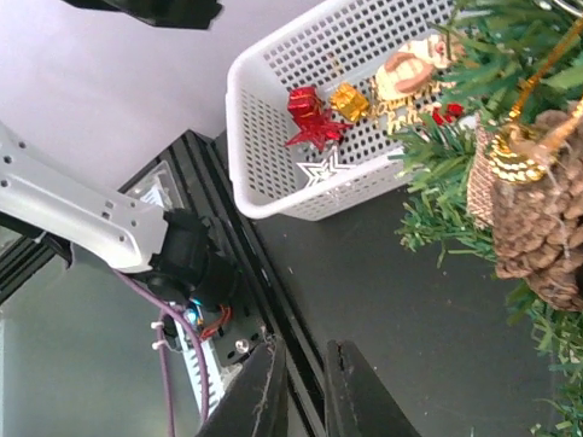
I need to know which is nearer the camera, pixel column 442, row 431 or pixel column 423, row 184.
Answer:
Pixel column 423, row 184
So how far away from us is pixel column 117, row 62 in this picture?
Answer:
26.3 in
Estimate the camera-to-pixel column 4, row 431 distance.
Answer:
27.7 in
